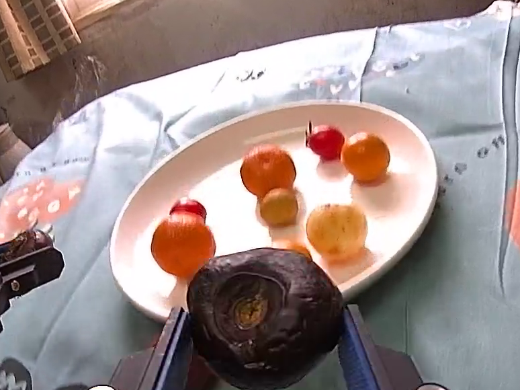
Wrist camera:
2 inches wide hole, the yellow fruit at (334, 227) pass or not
yes
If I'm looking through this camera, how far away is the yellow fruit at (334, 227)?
~9.8 inches
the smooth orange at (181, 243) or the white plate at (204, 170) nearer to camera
the smooth orange
